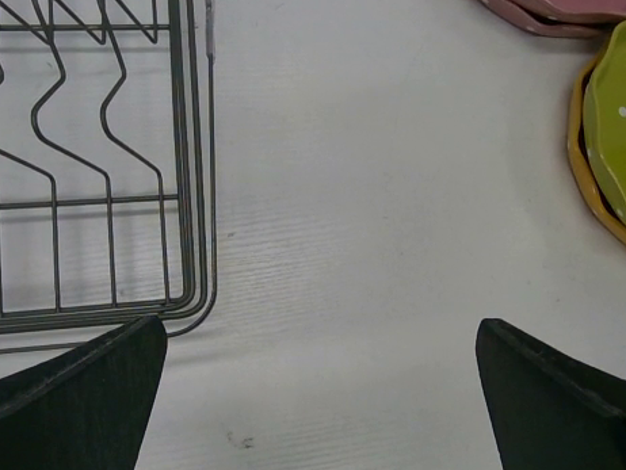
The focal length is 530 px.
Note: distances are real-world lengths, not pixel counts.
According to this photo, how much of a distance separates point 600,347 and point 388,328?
0.156 m

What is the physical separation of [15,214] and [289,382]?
0.194 meters

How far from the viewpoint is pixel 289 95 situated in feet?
1.197

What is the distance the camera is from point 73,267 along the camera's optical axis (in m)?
0.324

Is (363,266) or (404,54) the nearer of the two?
(363,266)

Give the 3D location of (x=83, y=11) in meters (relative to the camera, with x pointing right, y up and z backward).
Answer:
(-0.148, 0.144, -0.356)

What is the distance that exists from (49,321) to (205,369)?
0.095 meters

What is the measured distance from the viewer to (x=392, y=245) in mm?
354

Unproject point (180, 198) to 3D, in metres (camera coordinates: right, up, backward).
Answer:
(-0.083, 0.023, -0.341)

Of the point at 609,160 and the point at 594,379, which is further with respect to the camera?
the point at 609,160

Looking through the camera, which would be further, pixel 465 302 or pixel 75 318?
pixel 465 302

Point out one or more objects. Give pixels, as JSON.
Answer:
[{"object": "rectangular black wire dish rack", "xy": [174, 137]}]

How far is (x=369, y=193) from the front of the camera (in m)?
0.359

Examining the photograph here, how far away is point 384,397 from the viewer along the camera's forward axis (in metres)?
0.334

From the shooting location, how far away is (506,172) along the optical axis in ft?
1.229

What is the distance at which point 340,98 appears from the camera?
0.369 meters

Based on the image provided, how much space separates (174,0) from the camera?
0.366 m

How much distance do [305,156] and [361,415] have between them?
0.173 m
